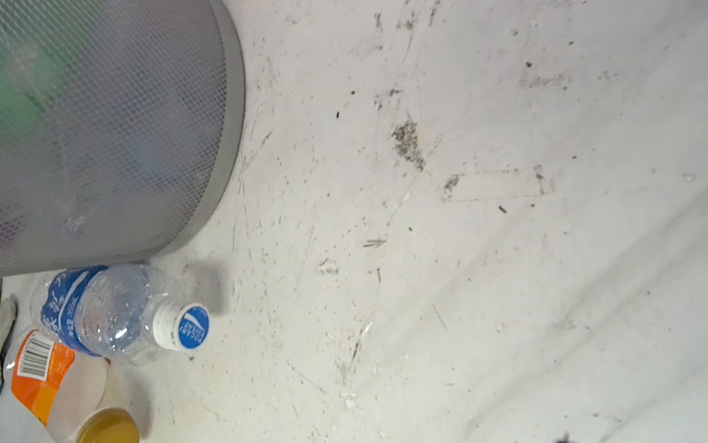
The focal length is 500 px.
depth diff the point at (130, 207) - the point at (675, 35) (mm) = 95
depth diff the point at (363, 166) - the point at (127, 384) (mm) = -123
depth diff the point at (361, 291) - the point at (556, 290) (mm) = 56
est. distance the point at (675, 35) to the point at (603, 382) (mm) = 137
